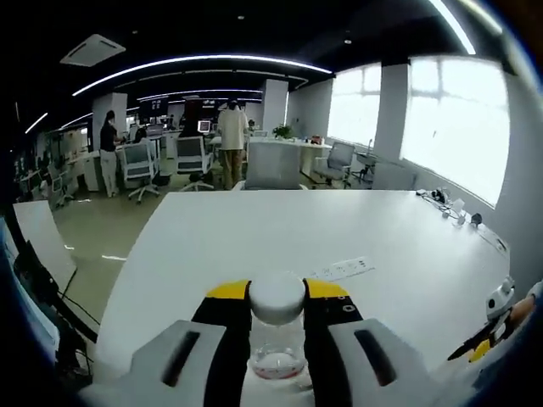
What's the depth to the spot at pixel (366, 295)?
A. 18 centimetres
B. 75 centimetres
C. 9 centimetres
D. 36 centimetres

D. 36 centimetres

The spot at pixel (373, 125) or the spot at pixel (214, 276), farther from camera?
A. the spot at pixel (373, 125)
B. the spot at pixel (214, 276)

A. the spot at pixel (373, 125)

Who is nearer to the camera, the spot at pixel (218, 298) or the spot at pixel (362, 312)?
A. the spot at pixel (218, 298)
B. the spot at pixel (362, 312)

A. the spot at pixel (218, 298)

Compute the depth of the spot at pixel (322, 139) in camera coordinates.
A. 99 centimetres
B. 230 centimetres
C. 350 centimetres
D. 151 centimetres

C. 350 centimetres

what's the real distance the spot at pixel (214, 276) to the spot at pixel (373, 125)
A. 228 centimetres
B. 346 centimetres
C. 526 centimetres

B. 346 centimetres

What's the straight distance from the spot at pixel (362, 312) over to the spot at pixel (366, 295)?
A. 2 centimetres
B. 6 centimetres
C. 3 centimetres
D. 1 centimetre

B. 6 centimetres

